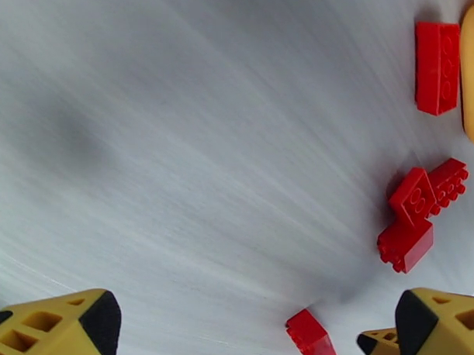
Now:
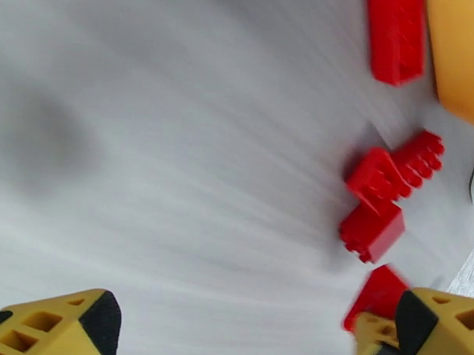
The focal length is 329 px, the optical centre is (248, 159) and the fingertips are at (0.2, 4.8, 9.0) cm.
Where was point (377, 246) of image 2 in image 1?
[409, 257]
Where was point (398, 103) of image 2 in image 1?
[433, 133]
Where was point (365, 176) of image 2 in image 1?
[406, 192]
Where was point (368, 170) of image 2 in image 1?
[408, 186]
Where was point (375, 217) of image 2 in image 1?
[411, 229]
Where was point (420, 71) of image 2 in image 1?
[454, 105]
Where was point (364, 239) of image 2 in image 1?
[400, 250]
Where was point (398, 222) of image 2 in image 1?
[429, 236]
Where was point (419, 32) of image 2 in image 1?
[456, 70]
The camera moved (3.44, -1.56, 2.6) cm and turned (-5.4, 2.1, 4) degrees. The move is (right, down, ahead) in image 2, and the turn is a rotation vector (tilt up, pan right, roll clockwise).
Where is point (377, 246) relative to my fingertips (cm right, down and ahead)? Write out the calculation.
Same point in image 1: (409, 257)
Lens distortion: too large to triangulate
Estimated depth ≈ 21.7 cm
Right of the camera ≈ 9.3 cm
Down from the camera ≈ 6.2 cm
From the fingertips = (right, down, depth) - fingertips = (9.3, 6.2, 21.7) - (0.2, 4.8, 9.0) = (9.1, 1.4, 12.7) cm
Would closing now pinch that exact spot? no
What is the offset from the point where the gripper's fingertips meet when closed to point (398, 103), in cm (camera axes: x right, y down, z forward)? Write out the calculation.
Same point in image 1: (433, 133)
Lens distortion: too large to triangulate
Estimated depth ≈ 21.6 cm
Right of the camera ≈ 10.9 cm
Down from the camera ≈ -4.1 cm
From the fingertips = (right, down, depth) - fingertips = (10.9, -4.1, 21.6) - (0.2, 4.8, 9.0) = (10.7, -8.9, 12.6) cm
Would closing now pinch that exact spot? no
